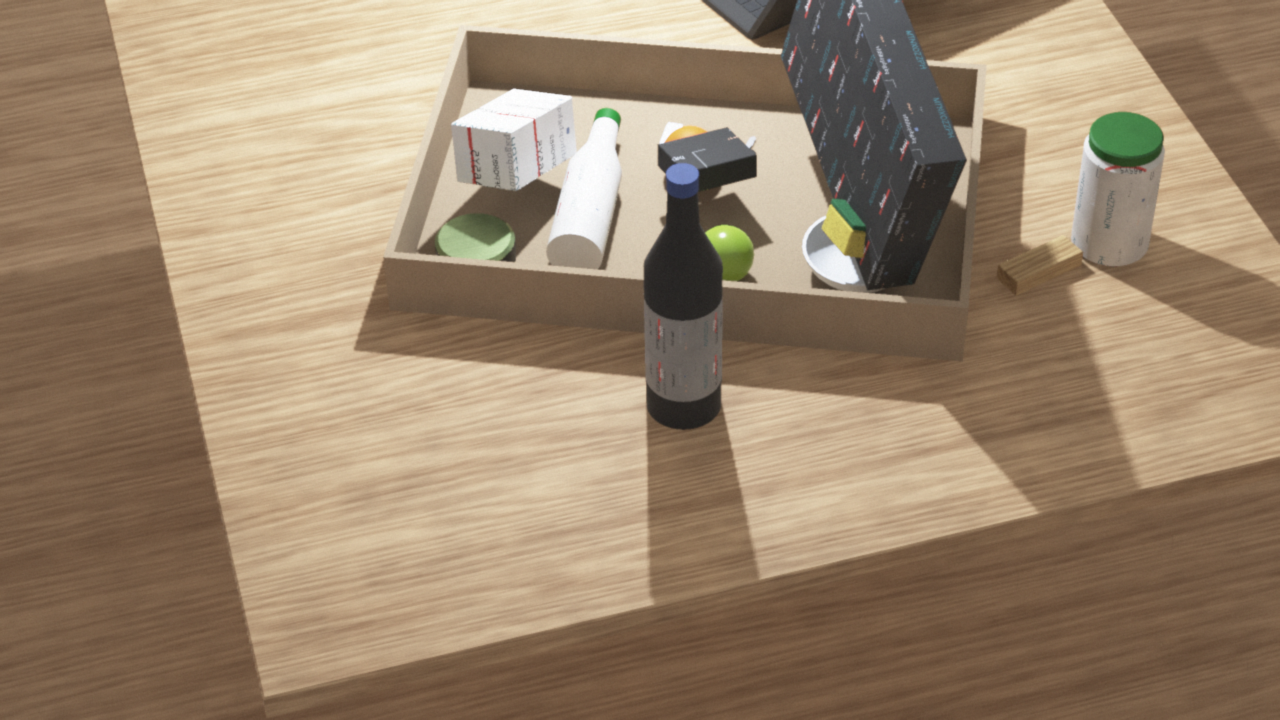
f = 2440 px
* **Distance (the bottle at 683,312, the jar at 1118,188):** 0.5 m
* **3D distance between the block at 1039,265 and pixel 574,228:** 0.5 m
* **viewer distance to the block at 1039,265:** 2.6 m
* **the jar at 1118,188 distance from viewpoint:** 2.5 m
